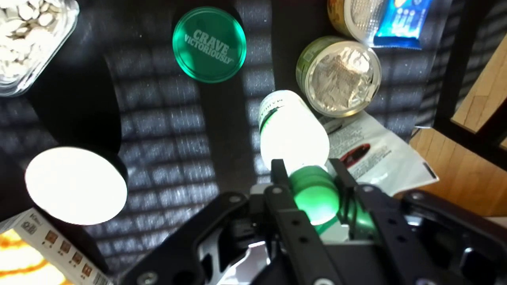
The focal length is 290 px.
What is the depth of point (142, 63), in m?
0.362
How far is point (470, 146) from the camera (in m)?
0.701
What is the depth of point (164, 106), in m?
0.392
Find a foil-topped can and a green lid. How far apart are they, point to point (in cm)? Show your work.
Foil-topped can: pixel (344, 79), depth ≈ 32.2 cm
Green lid: pixel (209, 44), depth ≈ 35.0 cm
Offset across the image ≈ 16.1 cm
Depth offset = 35.0 - 32.2 = 2.8 cm
Total distance = √(offset across the image² + depth offset²) = √(16.1² + 2.8²) = 16.3 cm
